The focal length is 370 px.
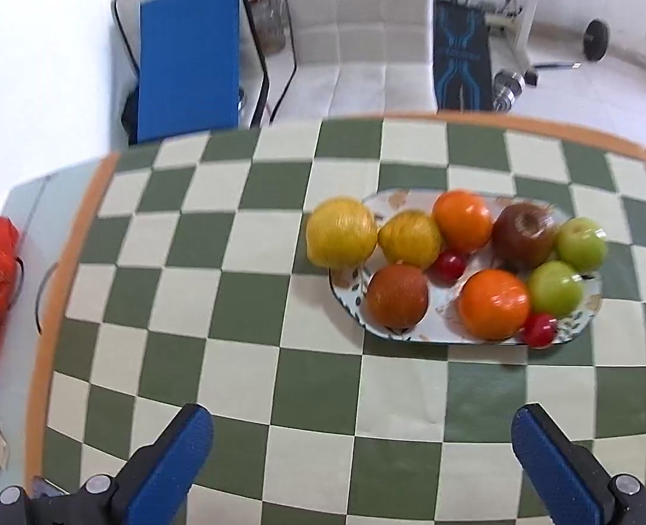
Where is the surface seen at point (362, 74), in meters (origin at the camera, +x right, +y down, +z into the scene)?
(0.099, -0.539, 0.943)

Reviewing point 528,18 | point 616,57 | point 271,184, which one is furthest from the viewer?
point 616,57

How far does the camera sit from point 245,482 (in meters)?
0.293

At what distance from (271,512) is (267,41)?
2115 millimetres

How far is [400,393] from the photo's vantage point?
308mm

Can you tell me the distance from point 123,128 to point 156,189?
0.717m

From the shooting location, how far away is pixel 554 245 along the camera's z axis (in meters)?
0.293

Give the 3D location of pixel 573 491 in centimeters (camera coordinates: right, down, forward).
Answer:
(5.8, 5.3, 5.8)

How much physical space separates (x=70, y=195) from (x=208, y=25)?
57.3 centimetres

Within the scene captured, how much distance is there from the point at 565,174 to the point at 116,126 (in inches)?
44.21

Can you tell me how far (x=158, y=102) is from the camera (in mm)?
856

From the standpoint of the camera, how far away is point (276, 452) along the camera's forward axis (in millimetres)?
302

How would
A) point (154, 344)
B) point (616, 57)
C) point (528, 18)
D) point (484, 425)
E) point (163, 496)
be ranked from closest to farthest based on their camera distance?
point (163, 496), point (484, 425), point (154, 344), point (528, 18), point (616, 57)

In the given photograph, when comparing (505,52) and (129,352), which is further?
(505,52)

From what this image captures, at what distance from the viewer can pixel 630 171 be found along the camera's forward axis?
1.202ft

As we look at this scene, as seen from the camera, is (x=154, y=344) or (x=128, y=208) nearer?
(x=154, y=344)

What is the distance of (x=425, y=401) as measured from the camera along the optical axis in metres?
0.301

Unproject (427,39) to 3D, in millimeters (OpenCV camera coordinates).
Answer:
(272, -634, 857)

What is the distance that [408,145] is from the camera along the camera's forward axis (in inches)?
16.66

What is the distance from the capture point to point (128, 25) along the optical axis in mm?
818

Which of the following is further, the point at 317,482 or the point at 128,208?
the point at 128,208

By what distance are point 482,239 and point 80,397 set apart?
48.0 centimetres

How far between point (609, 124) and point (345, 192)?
5.635 feet
